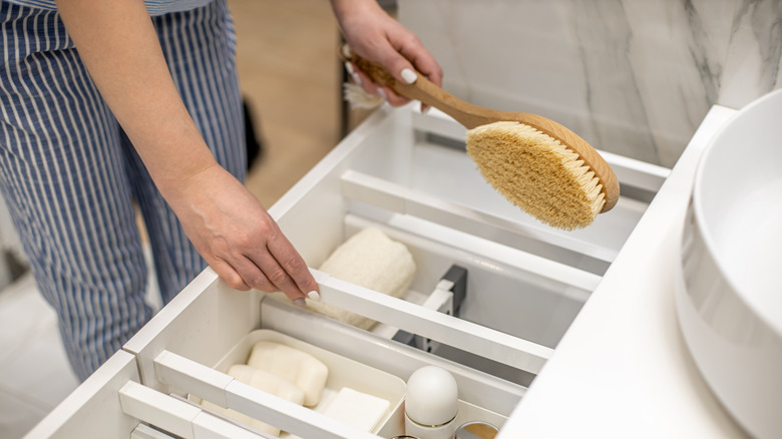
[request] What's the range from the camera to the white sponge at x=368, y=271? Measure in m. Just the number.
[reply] 1.38
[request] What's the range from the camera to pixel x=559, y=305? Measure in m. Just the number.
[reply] 1.38
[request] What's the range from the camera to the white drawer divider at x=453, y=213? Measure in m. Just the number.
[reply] 1.37
